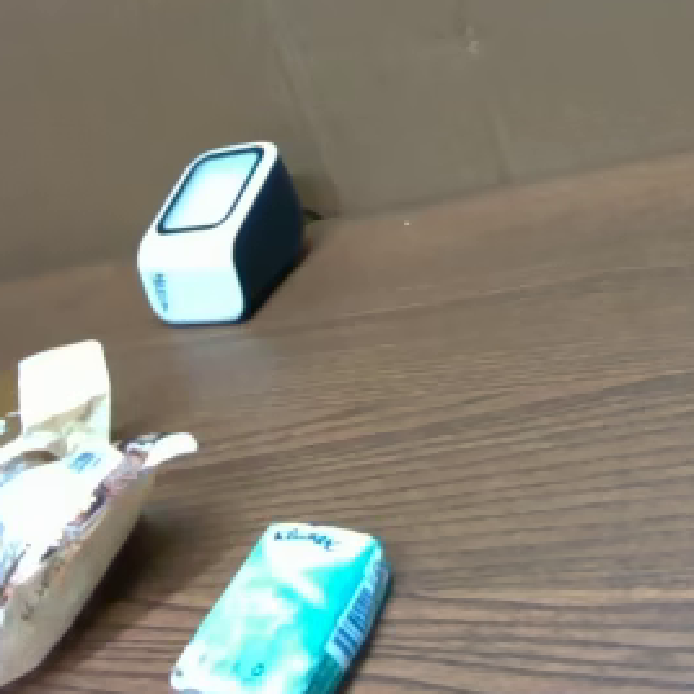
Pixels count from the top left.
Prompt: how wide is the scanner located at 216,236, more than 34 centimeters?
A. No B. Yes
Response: A

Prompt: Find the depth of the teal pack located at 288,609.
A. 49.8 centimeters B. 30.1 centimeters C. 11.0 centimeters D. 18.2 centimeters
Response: B

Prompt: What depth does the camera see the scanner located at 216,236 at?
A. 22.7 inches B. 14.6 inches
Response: A

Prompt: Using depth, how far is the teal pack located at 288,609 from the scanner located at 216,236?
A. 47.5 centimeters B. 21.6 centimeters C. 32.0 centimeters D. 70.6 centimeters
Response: C

